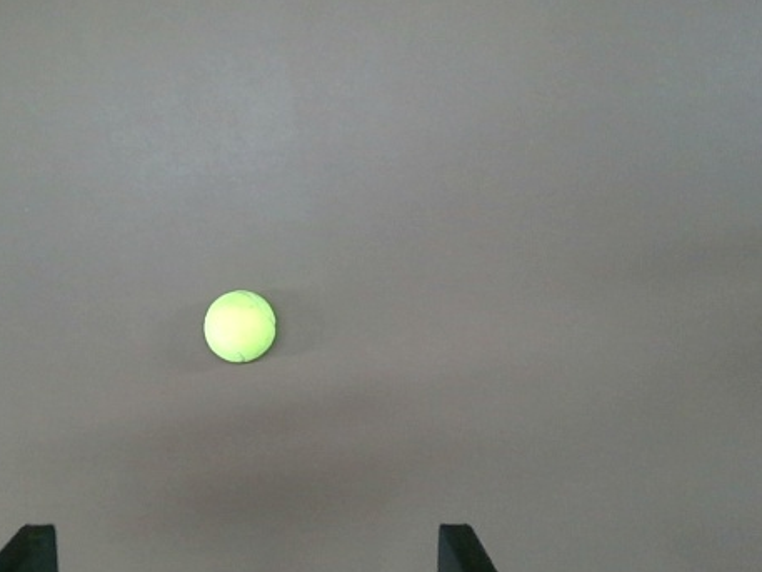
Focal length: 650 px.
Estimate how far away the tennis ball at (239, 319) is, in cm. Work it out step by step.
Actual size ≈ 6.6 cm
Edge pixels: (239, 291), (239, 362)
Size in the image = 362 − 291 = 71 px
Distance = focal length × actual size ÷ size in the image = 650 × 6.6 ÷ 71 = 60.4 cm
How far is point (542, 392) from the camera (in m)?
0.645
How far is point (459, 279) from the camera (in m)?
0.634
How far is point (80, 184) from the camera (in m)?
0.617
